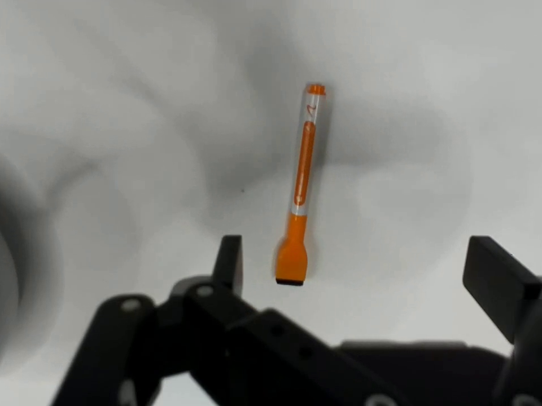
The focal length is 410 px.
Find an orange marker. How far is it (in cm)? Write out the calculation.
Pixel: (292, 251)
Endpoints: (289, 284), (311, 84)
Size in the image = sqrt((311 - 289)^2 + (284 - 84)^2) = 201 px
Actual size ≈ 11.9 cm
Distance = focal length * actual size / size in the image = 410 * 11.9 / 201 = 24.3 cm
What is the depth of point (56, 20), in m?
0.22
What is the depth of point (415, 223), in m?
0.26
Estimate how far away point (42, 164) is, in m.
0.24
